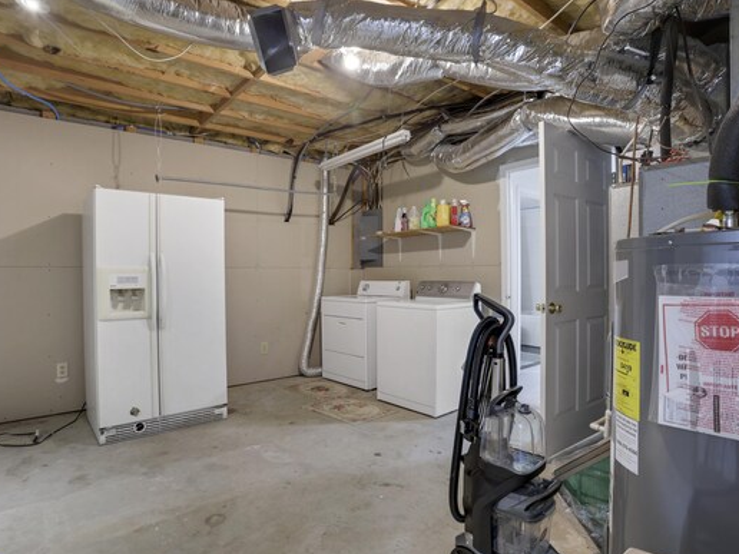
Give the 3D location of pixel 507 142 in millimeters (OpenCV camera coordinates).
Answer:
(1045, -1017, 3284)

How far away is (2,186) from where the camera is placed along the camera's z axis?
332cm

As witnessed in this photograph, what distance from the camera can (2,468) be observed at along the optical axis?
101 inches

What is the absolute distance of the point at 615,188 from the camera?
2.57 m

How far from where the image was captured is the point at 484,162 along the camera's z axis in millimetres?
3769

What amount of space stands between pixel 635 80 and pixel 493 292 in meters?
2.03

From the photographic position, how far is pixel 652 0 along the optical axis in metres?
1.67

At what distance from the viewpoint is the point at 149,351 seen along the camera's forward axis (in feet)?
10.2

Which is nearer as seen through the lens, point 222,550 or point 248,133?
point 222,550

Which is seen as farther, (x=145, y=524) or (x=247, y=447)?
(x=247, y=447)

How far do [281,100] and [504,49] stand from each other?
6.57 ft

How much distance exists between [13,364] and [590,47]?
4.39 m

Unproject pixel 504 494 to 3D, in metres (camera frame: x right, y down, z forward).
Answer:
(0.37, 0.60, 1.18)

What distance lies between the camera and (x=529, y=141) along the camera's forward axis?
3.43 meters

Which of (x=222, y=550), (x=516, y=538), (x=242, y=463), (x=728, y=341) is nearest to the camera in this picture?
(x=728, y=341)

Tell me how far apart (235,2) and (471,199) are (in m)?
2.54

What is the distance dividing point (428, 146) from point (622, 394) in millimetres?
3338

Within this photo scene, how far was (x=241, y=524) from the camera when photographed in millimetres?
1996

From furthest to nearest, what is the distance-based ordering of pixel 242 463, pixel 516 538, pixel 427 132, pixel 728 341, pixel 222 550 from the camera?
pixel 427 132 > pixel 242 463 > pixel 222 550 > pixel 516 538 > pixel 728 341

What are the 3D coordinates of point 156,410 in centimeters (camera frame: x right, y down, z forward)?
(-153, 96, 312)

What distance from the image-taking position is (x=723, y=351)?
71cm

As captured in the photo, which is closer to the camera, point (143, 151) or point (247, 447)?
point (247, 447)

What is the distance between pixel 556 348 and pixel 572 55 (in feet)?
5.28
